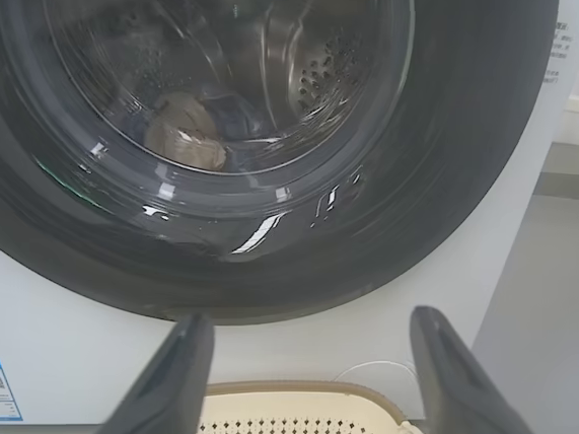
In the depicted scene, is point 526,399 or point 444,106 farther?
point 526,399

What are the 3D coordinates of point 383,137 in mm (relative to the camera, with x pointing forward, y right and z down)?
(391, 75, -62)

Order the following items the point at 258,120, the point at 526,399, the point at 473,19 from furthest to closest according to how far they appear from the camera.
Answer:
the point at 526,399 > the point at 258,120 > the point at 473,19

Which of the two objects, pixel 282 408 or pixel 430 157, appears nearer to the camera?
pixel 430 157

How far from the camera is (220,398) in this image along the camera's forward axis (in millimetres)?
481

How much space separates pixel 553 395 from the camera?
0.66 m

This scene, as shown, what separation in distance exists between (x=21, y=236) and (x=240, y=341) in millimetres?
224

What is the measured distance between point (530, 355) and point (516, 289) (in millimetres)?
168

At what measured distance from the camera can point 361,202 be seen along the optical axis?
39.8 cm

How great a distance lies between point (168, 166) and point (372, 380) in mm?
322

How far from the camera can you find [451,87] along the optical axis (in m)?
0.35

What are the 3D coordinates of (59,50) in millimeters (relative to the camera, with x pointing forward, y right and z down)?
(382, -170, -123)

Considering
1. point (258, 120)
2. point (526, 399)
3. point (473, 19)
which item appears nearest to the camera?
point (473, 19)

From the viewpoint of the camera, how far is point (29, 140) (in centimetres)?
37.7

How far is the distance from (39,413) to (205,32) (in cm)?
44.8

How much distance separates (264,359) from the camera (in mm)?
522

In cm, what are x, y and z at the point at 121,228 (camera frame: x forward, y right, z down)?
(40.5, -13.3, 1.0)

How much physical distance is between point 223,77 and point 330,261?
0.570 feet

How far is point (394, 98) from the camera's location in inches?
14.79

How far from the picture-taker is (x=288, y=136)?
0.43 meters

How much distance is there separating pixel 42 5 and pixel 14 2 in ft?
0.06

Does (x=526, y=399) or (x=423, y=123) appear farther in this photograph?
(x=526, y=399)

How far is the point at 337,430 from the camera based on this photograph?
0.51 m
